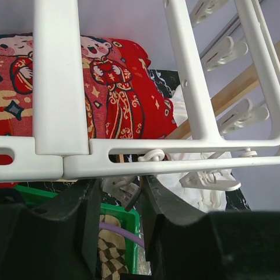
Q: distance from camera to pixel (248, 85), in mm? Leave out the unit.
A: 289
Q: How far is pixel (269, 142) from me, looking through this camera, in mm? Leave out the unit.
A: 172
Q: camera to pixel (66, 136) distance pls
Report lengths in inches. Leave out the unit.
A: 4.2
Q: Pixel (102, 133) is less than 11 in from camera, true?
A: No
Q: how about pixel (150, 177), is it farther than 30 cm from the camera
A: No
